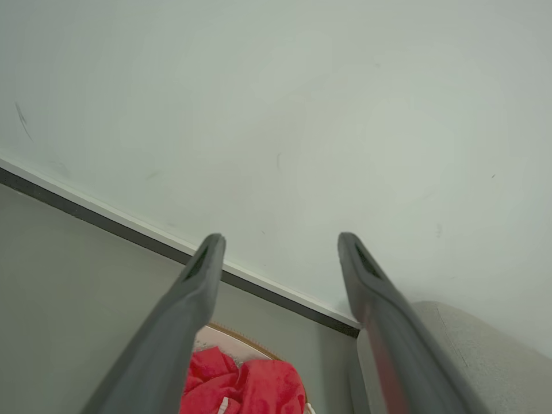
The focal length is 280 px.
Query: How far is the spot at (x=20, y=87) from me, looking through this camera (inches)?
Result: 20.1 inches
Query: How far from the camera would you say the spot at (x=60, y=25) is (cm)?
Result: 46.1 centimeters
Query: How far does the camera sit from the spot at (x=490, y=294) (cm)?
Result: 78.9 centimeters
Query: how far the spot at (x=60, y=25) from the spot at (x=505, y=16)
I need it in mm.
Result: 733 millimeters
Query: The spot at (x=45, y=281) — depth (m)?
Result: 0.510 meters
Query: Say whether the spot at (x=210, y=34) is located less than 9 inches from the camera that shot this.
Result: no
